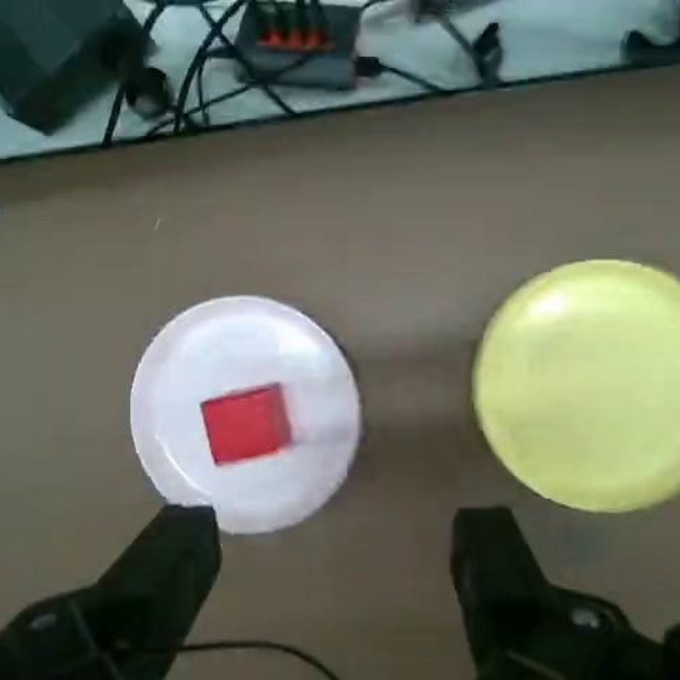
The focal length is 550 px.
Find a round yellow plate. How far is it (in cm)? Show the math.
Pixel: (607, 367)
Opposite edges: (606, 261), (606, 510)
Span in the image = 510 - 261 = 249 px
Actual span ≈ 18.2 cm
Distance from the camera = focal length · actual span / span in the image = 550 · 18.2 / 249 = 40.2 cm
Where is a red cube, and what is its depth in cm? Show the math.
Pixel: (245, 421)
Opposite edges: (207, 433), (286, 415)
Span in the image = √((286 - 207)² + (433 - 415)²) = 81 px
Actual span ≈ 5.7 cm
Distance from the camera = focal length · actual span / span in the image = 550 · 5.7 / 81 = 38.7 cm
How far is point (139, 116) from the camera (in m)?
0.440
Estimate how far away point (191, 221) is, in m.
0.434
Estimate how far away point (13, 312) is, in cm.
45.0
